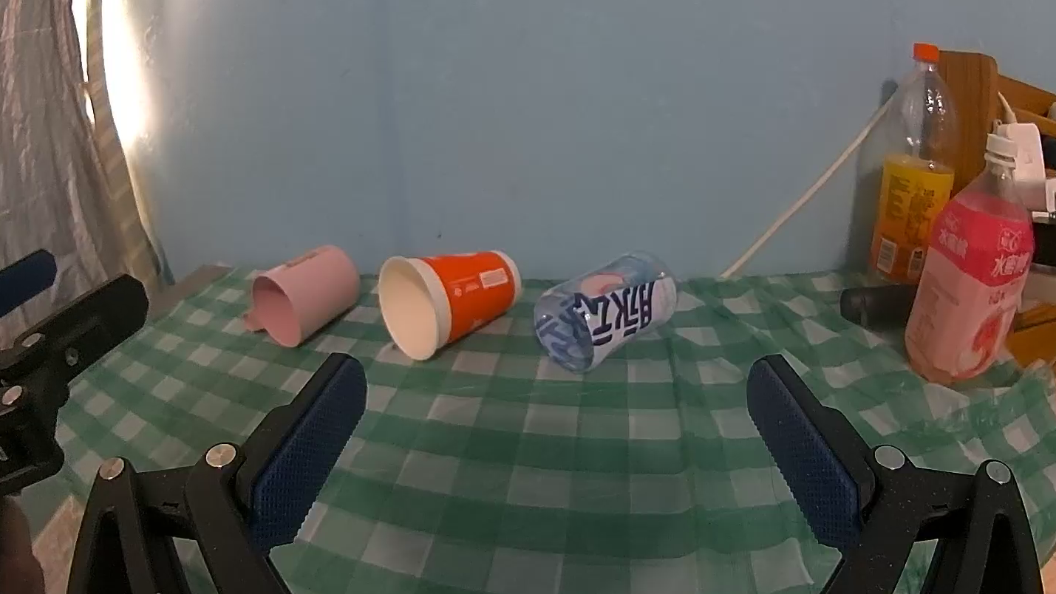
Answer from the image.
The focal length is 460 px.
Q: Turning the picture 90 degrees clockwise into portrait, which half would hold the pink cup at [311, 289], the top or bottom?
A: Top.
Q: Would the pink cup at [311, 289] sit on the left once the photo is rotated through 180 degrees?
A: No.
